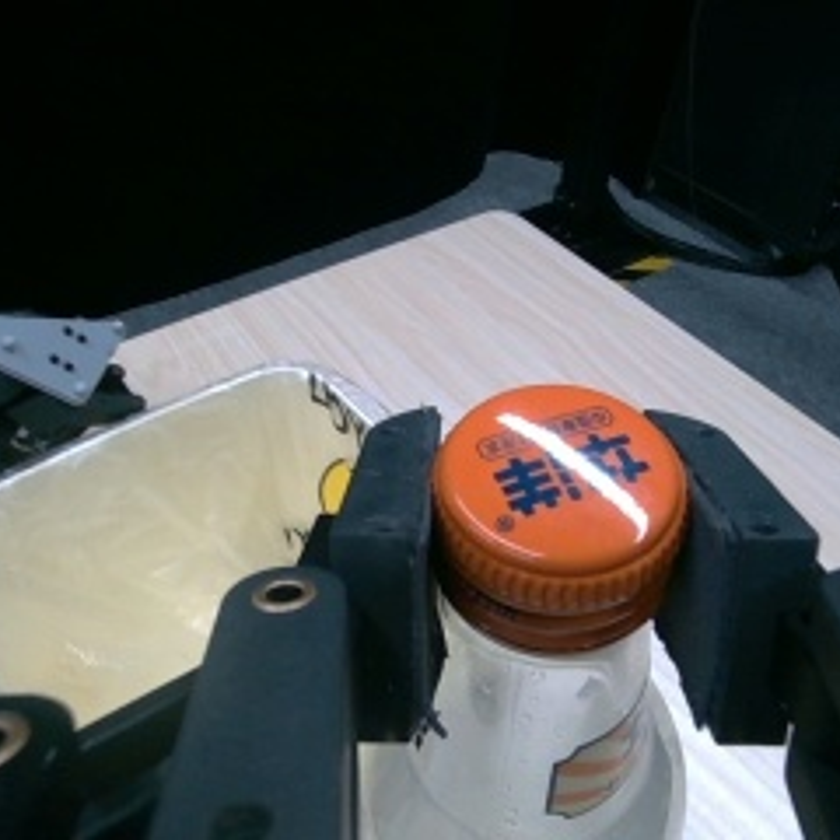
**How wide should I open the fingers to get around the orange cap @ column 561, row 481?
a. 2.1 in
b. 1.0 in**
b

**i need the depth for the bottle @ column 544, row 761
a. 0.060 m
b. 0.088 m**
b

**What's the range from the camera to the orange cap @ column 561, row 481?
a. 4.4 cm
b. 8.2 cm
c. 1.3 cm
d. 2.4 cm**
b

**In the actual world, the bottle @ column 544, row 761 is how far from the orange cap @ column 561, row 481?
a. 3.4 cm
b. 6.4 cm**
a

